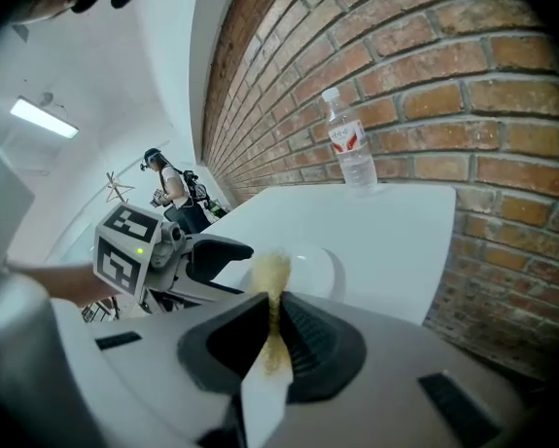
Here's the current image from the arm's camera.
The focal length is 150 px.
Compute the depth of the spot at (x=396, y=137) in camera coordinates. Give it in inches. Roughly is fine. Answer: approx. 9 inches
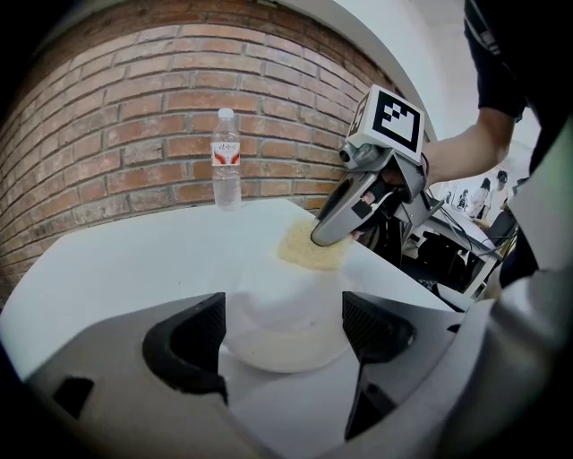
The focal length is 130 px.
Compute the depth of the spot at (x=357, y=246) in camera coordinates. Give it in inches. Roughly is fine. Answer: approx. 8 inches
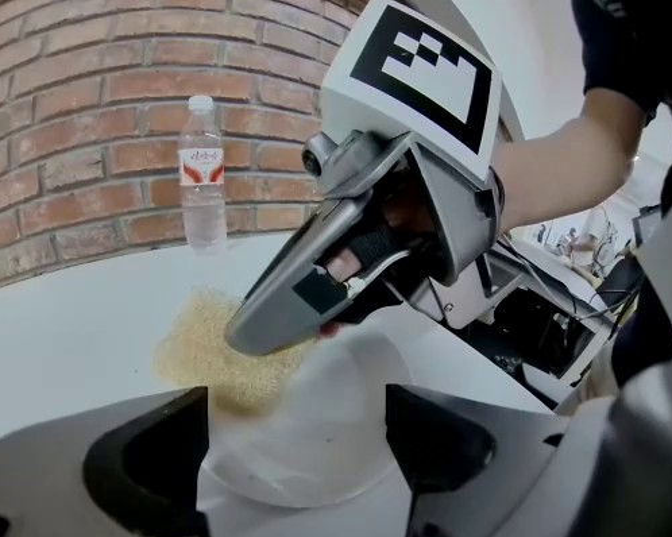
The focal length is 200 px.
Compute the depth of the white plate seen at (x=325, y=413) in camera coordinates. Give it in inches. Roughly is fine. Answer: approx. 4 inches
